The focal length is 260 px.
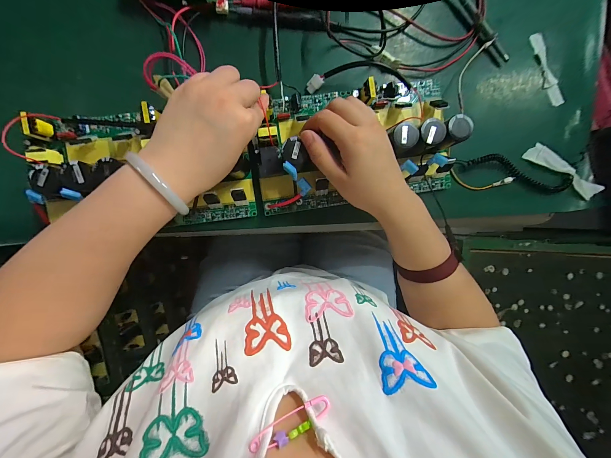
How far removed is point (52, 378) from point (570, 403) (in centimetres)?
100.1

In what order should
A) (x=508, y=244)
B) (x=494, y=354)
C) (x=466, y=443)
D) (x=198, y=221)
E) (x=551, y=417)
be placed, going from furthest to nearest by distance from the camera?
(x=508, y=244)
(x=198, y=221)
(x=494, y=354)
(x=551, y=417)
(x=466, y=443)

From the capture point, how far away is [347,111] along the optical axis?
25.7 centimetres

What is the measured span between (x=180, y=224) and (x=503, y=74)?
0.451 metres

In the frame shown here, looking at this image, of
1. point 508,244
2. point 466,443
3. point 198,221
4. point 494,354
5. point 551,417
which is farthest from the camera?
point 508,244

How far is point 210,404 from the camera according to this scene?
18.4cm

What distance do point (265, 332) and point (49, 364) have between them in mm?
169

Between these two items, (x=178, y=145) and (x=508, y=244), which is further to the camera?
(x=508, y=244)

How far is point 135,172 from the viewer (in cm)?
20.2

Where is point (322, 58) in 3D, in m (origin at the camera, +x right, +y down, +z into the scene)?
(0.021, -0.212, 0.325)

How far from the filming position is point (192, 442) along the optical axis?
168 mm

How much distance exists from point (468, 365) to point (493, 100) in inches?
12.82

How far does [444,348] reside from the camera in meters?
0.245

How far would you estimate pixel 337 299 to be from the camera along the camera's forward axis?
0.254 meters

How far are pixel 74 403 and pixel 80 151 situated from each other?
267 mm

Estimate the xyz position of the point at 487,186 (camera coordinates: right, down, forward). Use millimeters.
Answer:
(238, -55, 342)

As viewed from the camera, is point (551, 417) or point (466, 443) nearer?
point (466, 443)

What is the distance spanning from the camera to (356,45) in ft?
1.030

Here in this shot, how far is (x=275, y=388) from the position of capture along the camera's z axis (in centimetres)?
19.8

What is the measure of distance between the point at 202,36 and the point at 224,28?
0.090ft

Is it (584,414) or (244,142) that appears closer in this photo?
(244,142)

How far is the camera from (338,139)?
0.830 feet

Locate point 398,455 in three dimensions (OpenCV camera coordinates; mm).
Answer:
(59, 144, 165)
